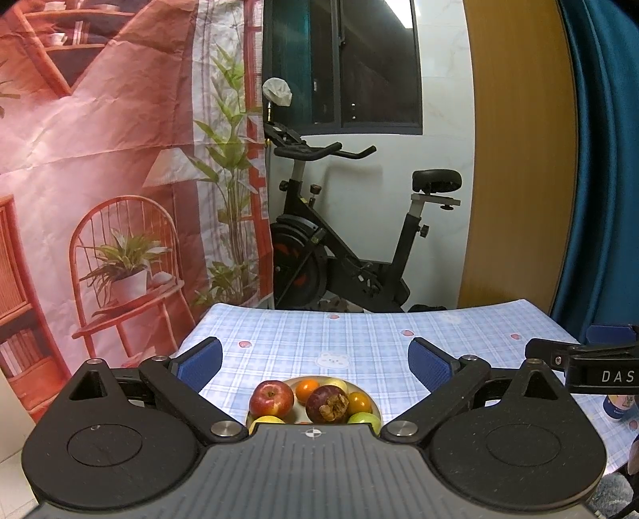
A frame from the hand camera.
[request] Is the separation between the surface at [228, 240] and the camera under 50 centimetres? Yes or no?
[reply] No.
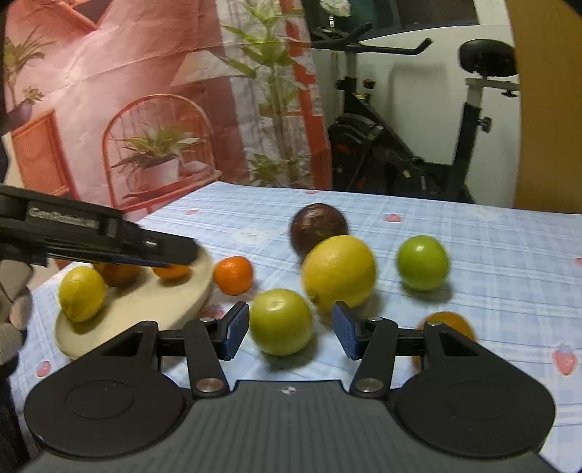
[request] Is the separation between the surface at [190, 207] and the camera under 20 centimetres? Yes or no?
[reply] No.
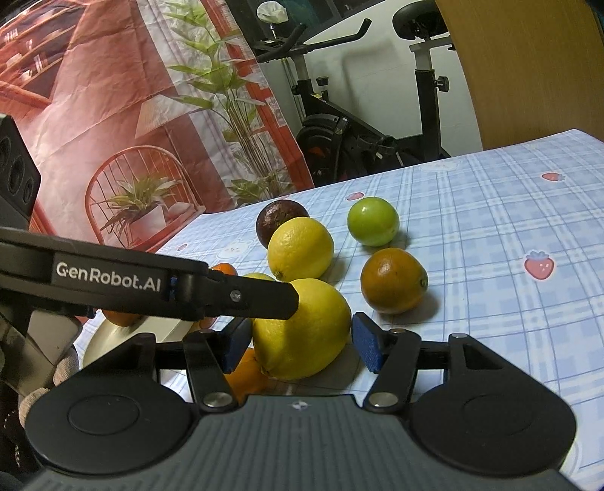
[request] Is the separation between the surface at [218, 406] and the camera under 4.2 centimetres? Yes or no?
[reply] No.
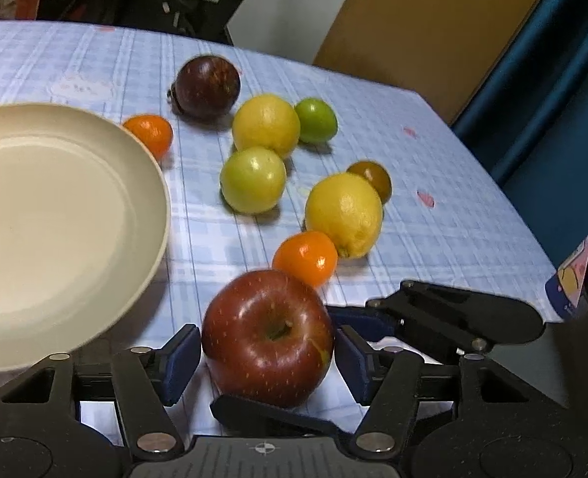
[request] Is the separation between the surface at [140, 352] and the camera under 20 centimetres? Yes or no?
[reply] Yes.
